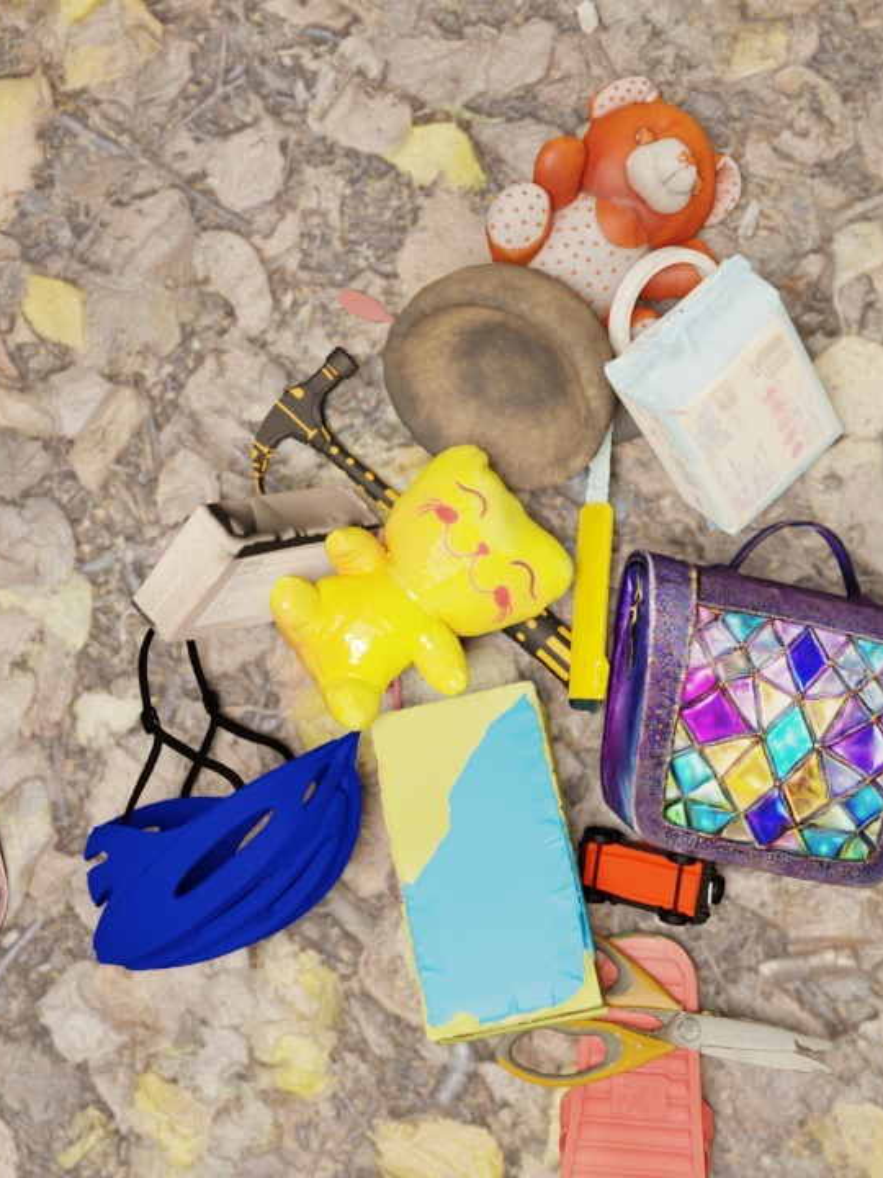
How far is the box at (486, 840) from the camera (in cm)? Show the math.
Opposite edges: (454, 698), (518, 1029)
True span across the view ≈ 22.5 cm
Apparent span = √((518 − 454)² + (1029 − 698)²) = 337 px
Focal length ≈ 1500 px
Depth = focal length × true span / apparent span = 1500 × 22.5 / 337 = 100.1 cm
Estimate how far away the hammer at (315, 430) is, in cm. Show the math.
Opposite edges: (253, 439), (604, 660)
True span across the view ≈ 29.5 cm
Apparent span = √((604 − 253)² + (660 − 439)²) = 415 px
Depth = focal length × true span / apparent span = 1500 × 29.5 / 415 = 106.6 cm
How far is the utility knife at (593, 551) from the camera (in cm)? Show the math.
Opposite edges: (602, 440), (591, 711)
True span across the view ≈ 18.5 cm
Apparent span = √((602 − 591)² + (711 − 440)²) = 271 px
Depth = focal length × true span / apparent span = 1500 × 18.5 / 271 = 102.4 cm
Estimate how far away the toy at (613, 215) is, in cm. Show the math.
Opposite edges: (654, 87), (492, 260)
True span across the view ≈ 16.3 cm
Apparent span = √((654 − 492)² + (260 − 87)²) = 237 px
Depth = focal length × true span / apparent span = 1500 × 16.3 / 237 = 103.2 cm
